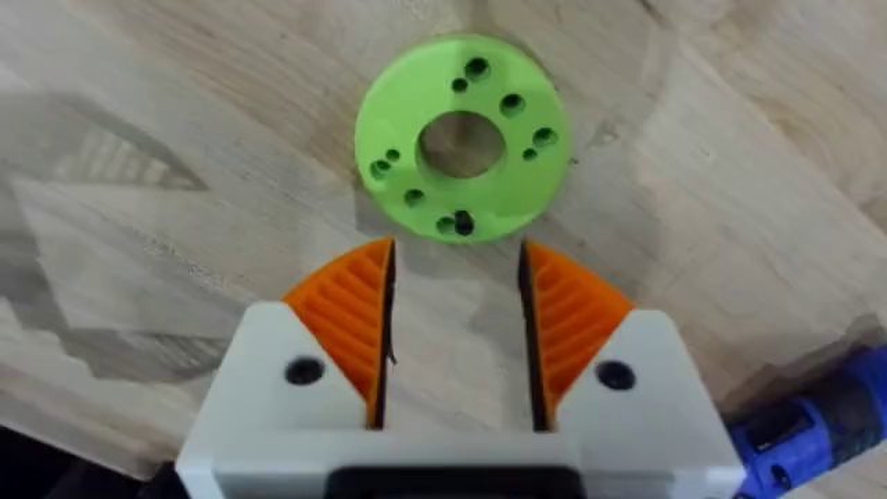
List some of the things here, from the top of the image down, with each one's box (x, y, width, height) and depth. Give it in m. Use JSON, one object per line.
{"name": "green plastic disc", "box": [355, 35, 216, 208], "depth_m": 0.197}
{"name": "blue power tool", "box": [729, 347, 158, 152], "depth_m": 0.284}

